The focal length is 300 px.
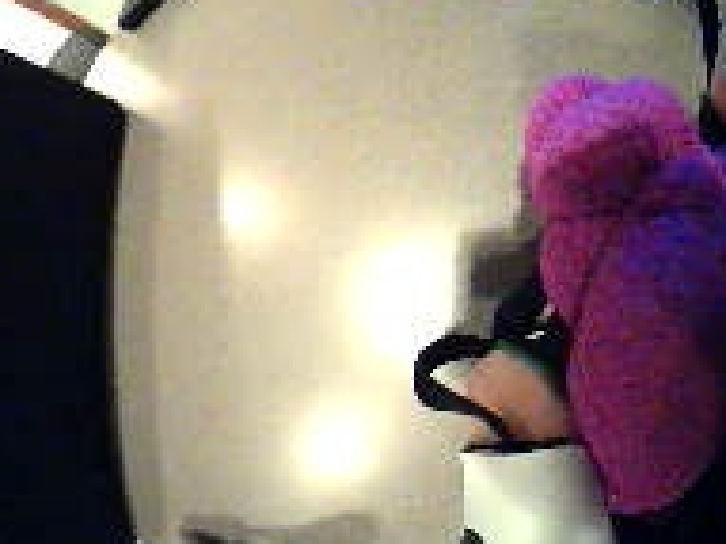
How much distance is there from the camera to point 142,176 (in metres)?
0.160

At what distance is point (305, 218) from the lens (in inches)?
4.55

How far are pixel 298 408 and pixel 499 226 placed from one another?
97mm

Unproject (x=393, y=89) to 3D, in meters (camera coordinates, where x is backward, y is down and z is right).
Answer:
(-0.106, -0.072, 0.016)

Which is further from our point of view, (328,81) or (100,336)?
(100,336)

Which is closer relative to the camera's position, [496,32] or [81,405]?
[496,32]

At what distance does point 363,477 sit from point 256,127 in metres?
0.160

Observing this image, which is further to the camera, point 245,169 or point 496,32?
point 245,169

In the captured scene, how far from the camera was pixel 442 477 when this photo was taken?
91mm

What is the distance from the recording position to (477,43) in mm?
95

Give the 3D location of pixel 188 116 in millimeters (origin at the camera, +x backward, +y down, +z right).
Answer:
(-149, -101, -108)

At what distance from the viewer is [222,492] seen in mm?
118

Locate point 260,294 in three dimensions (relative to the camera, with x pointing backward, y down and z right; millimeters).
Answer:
(-120, 10, -42)

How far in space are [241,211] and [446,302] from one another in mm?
96

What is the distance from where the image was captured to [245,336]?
4.74 inches

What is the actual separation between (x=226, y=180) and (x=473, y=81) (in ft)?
0.393

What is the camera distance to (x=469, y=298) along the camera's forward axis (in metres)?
0.094

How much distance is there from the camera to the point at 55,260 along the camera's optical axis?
0.122 m

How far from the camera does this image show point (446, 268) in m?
0.097

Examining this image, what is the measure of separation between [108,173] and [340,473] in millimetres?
252

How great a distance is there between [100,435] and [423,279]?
230 millimetres
